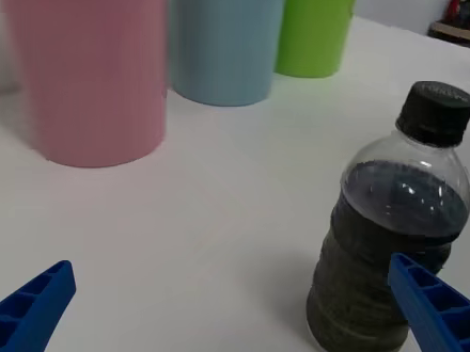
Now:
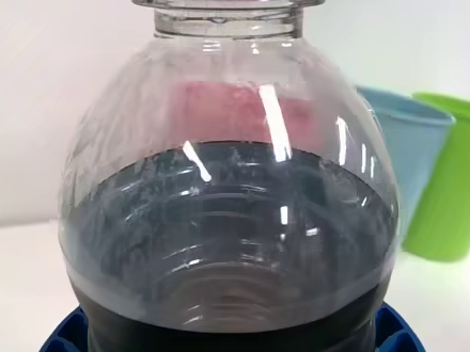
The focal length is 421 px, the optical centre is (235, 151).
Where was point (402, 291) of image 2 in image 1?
[281, 102]
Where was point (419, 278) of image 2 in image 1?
[296, 90]
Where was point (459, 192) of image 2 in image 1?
[320, 2]
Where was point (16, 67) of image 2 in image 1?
out of view
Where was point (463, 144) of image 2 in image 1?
out of view
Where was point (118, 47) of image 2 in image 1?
out of view
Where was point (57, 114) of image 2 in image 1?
out of view
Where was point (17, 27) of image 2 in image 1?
out of view
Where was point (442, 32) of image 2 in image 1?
out of view
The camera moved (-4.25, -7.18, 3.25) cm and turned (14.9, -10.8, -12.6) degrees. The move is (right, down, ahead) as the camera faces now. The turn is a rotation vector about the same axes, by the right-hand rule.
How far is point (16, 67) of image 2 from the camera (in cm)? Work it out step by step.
Same point in image 1: out of view, so can't triangulate
Depth ≈ 44.2 cm
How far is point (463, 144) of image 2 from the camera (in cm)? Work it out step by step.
Same point in image 1: out of view, so can't triangulate
Depth ≈ 55.8 cm
